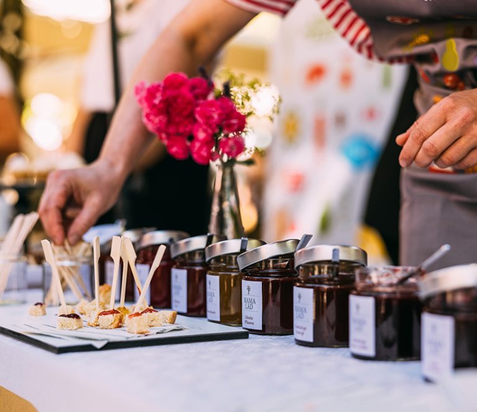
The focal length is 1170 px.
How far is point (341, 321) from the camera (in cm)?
111.8
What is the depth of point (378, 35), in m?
1.54
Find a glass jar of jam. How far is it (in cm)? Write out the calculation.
Pixel: (324, 293)
Endpoints: (315, 345), (333, 246)
Size in pixels = √((333 − 315)² + (345 − 246)²) = 101 px
Actual size ≈ 9.7 cm
Depth = focal length × actual size ÷ size in pixels = 1170 × 9.7 ÷ 101 = 112.4 cm
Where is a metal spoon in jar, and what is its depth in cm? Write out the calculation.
Pixel: (426, 263)
Endpoints: (397, 284), (449, 245)
Size in pixels = √((449 − 397)² + (284 − 245)²) = 65 px
Actual size ≈ 5.8 cm
Depth = focal length × actual size ÷ size in pixels = 1170 × 5.8 ÷ 65 = 104.4 cm
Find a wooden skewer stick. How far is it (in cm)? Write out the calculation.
Pixel: (116, 267)
Endpoints: (112, 309), (117, 236)
Size in pixels = √((117 − 112)² + (309 − 236)²) = 73 px
Actual size ≈ 7.8 cm
Depth = focal length × actual size ÷ size in pixels = 1170 × 7.8 ÷ 73 = 125.0 cm
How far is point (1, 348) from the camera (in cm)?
118.9
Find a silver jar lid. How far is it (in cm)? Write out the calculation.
Pixel: (328, 254)
Endpoints: (295, 255), (366, 253)
Size in pixels = √((366 − 295)² + (255 − 253)²) = 71 px
Actual size ≈ 6.9 cm
Depth = focal length × actual size ÷ size in pixels = 1170 × 6.9 ÷ 71 = 113.7 cm
